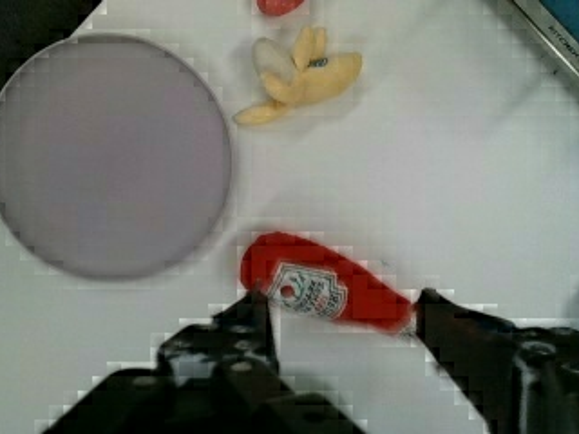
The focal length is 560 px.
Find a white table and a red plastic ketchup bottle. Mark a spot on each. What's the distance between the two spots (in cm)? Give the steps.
White table: pixel (442, 163), depth ≈ 58.8 cm
Red plastic ketchup bottle: pixel (326, 292), depth ≈ 55.0 cm
Gap in the image plane ≈ 18.2 cm
Depth gap = 58.8 - 55.0 = 3.8 cm
Straight-line distance = sqrt(gap in the image plane^2 + depth gap^2) = sqrt(18.2^2 + 3.8^2) = 18.6 cm
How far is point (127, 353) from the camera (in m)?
0.571
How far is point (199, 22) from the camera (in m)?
0.569
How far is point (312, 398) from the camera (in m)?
0.091
